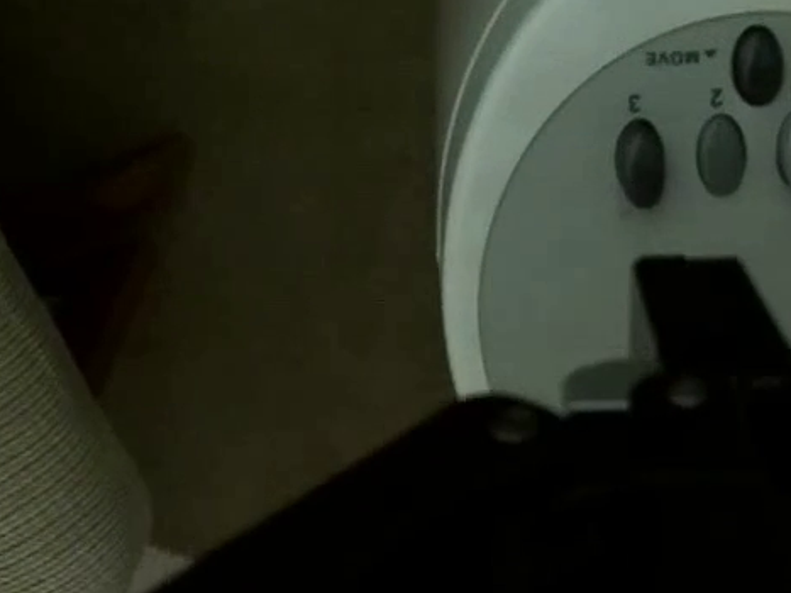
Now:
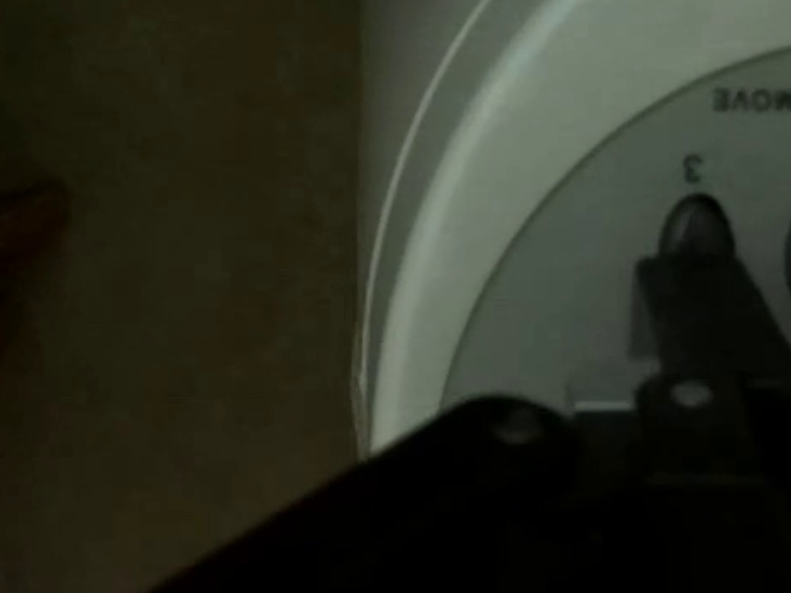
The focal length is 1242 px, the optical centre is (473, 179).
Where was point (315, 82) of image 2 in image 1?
[404, 35]
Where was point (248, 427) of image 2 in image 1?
[357, 344]
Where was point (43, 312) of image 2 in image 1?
[173, 249]
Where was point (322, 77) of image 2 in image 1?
[410, 30]
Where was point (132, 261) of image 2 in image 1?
[250, 201]
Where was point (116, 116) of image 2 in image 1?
[230, 74]
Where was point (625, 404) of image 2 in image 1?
on the gripper
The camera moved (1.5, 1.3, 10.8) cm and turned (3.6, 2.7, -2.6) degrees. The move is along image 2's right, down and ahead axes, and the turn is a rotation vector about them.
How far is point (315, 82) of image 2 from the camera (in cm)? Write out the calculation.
In image 1: (404, 35)
Lens distortion: small
Corrected for the turn = (404, 35) rotated by (-3.6, -2.7, 2.6) degrees = (350, 109)
Disparity in x = 350 - 315 = 35 px
Pixels from centre = 350 - 473 = -123 px
Depth = (focal length * move right - pixels from centre * move ahead) / disparity = (1242 * 1.5 - (-123) * 10.8) / 35 = (1863 - (-1328.4)) / 35 = 3191.4 / 35 = 91.2 cm
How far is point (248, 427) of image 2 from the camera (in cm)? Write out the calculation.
In image 1: (357, 344)
Lens distortion: small
Corrected for the turn = (357, 344) rotated by (-3.6, -2.7, 2.6) degrees = (287, 418)
Disparity in x = 287 - 248 = 39 px
Pixels from centre = 287 - 473 = -186 px
Depth = (focal length * move right - pixels from centre * move ahead) / disparity = (1242 * 1.5 - (-186) * 10.8) / 39 = (1863 - (-2008.8)) / 39 = 3871.8 / 39 = 99.3 cm
